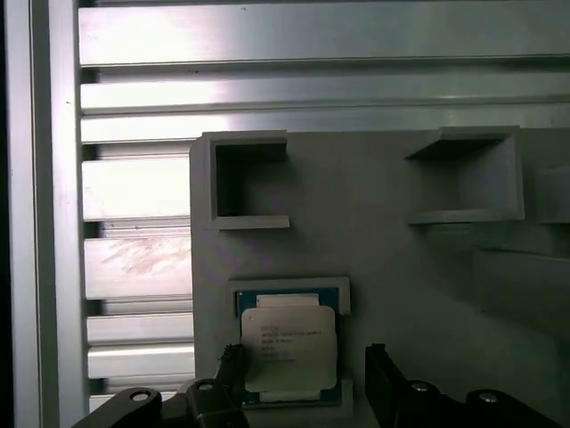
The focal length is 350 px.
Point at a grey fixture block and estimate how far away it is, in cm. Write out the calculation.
Location: (469, 169)
Edges: (421, 177), (521, 172)
Span in pixels = sqrt((521 - 421)**2 + (177 - 172)**2) = 100 px
Real span ~ 4.6 cm
Depth = focal length * real span / span in pixels = 350 * 4.6 / 100 = 16.1 cm
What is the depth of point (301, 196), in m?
0.177
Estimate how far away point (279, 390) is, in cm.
16.0
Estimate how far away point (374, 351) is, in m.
0.142
